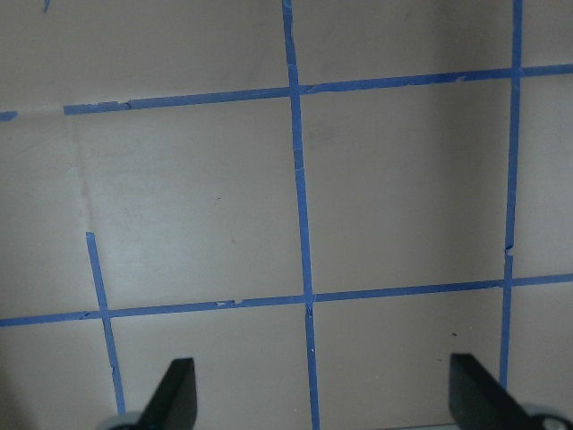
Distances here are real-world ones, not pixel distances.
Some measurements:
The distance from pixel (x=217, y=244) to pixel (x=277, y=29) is 9.5 inches.
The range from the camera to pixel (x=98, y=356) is 20.1 inches.
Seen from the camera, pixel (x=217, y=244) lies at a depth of 18.9 inches.
